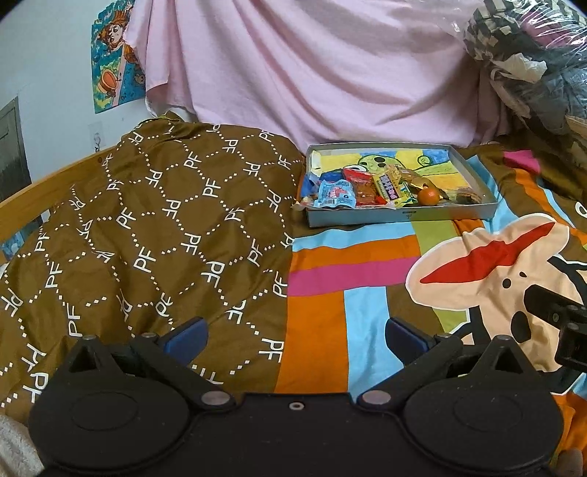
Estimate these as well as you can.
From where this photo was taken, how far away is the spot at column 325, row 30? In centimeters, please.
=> about 48.6 cm
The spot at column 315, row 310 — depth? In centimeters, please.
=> about 33.7 cm
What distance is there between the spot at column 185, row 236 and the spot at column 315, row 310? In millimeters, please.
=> about 208 mm
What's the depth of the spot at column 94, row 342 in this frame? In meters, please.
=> about 0.075 m
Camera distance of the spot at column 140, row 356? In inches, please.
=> about 3.0 in
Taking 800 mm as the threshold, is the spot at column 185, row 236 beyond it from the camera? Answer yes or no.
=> no
